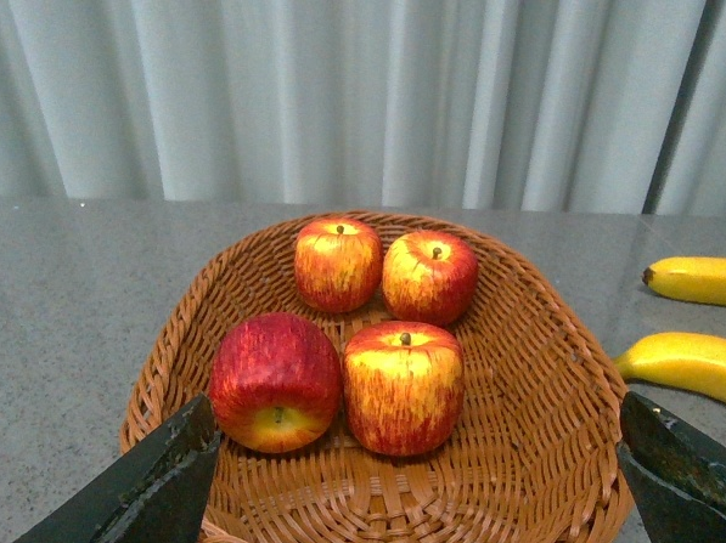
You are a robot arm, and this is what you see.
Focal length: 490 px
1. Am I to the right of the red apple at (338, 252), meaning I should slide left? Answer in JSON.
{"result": true}
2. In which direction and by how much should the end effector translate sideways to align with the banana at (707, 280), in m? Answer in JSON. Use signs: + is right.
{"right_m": 0.298}
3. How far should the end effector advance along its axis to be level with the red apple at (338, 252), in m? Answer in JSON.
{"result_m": 0.248}
